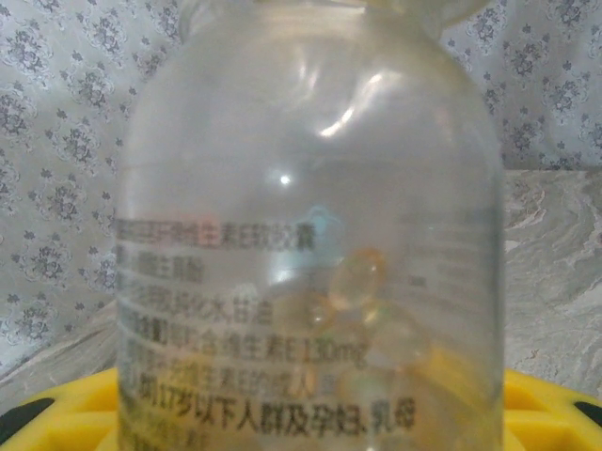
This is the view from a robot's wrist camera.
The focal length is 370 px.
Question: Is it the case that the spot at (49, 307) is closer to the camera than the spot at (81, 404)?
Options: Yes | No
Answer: No

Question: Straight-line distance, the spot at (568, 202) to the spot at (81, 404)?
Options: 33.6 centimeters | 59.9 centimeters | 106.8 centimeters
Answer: 59.9 centimeters

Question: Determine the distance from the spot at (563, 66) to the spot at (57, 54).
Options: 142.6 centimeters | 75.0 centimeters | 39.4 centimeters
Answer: 75.0 centimeters

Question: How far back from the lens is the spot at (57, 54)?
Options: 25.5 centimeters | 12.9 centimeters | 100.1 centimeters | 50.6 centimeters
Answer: 50.6 centimeters

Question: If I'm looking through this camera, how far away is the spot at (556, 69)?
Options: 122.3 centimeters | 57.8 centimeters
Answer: 57.8 centimeters

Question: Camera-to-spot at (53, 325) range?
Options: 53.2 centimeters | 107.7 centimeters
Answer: 53.2 centimeters

